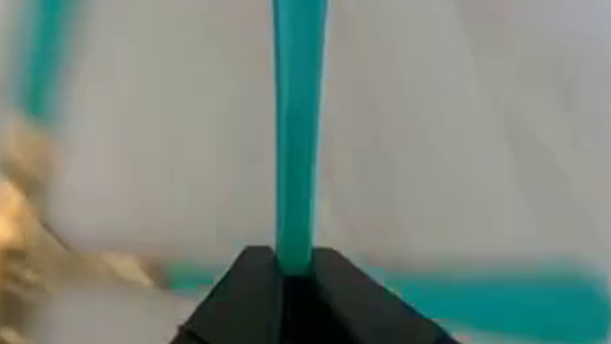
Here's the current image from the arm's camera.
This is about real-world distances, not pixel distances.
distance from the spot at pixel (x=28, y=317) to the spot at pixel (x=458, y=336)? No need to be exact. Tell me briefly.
Close to 4 inches.

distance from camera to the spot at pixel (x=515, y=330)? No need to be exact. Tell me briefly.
8 inches, roughly.

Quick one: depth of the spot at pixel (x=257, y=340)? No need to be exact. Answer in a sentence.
The camera is 3 inches from the spot at pixel (x=257, y=340).

